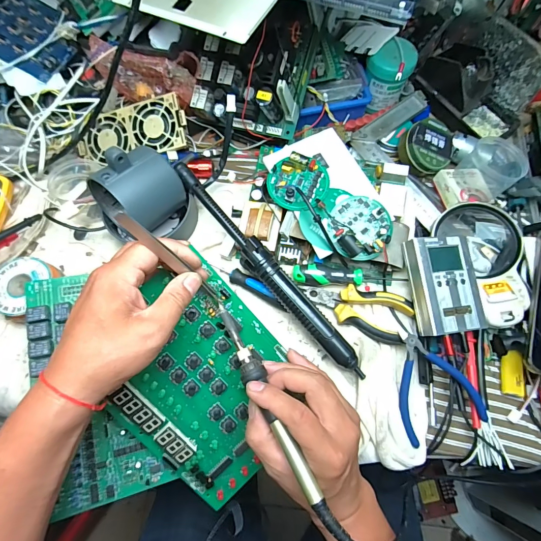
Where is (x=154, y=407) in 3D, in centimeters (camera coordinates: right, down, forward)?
(-11.0, 13.0, 31.9)

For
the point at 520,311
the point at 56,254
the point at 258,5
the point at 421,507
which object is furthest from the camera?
the point at 421,507

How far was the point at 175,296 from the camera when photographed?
26.7 cm

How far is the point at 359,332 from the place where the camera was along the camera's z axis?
1.235 feet

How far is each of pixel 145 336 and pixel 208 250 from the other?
194 mm

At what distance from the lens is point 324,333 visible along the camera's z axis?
352 mm

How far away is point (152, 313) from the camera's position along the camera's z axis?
25.2 cm

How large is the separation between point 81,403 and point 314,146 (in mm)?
352

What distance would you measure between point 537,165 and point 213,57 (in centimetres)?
42.3

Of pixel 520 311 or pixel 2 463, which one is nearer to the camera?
pixel 2 463

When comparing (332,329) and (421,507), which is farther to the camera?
(421,507)

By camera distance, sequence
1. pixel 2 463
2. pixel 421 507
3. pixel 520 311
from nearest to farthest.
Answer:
pixel 2 463 → pixel 520 311 → pixel 421 507

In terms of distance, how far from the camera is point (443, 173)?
433 millimetres

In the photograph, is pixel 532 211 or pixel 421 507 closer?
pixel 532 211

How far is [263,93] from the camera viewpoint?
378mm

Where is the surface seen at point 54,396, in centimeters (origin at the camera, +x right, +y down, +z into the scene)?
(-14.4, 8.4, 22.4)

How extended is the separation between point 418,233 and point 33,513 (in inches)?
17.12

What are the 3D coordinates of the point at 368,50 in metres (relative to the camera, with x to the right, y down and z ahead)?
(0.126, -0.282, 0.432)

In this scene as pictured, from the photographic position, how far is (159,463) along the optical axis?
33.4 centimetres

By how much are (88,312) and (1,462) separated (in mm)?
107

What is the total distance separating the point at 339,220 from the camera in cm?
37.8

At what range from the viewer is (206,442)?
13.21 inches

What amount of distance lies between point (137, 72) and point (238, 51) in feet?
0.412
